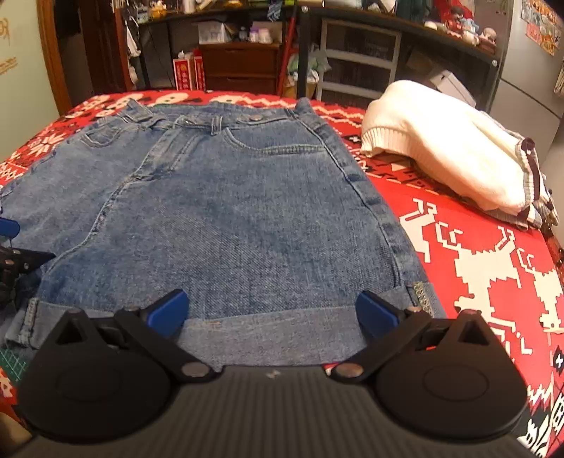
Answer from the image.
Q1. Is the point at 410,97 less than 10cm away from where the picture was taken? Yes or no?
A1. no

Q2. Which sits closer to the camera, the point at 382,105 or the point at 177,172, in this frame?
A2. point at 177,172

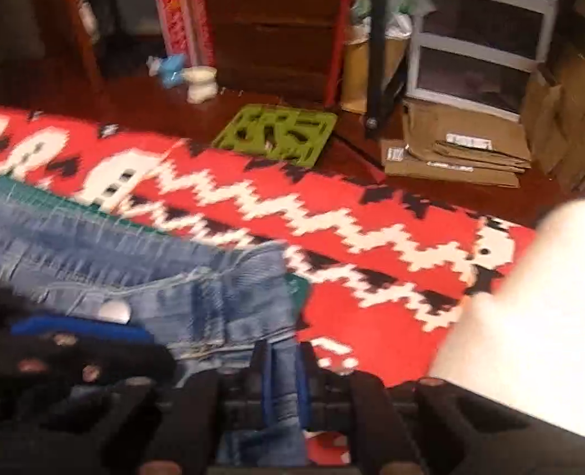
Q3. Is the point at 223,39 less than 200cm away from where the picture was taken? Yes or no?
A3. yes

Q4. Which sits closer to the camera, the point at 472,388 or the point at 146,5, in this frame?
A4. point at 472,388

